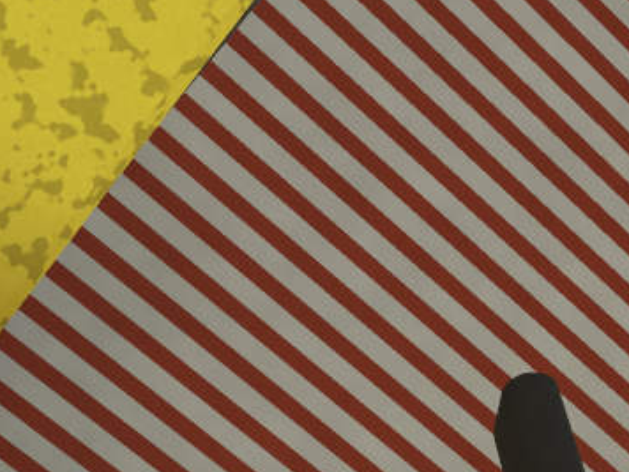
Seen from the camera, the spot at x=212, y=103 lies at a depth of 111.2 cm.
The camera is separated from the spot at x=467, y=30 by 118.6 cm.
The spot at x=301, y=285 has a depth from the camera of 116.1 cm.
Judging by eye, the spot at x=248, y=124 is 112.5 cm from the camera.
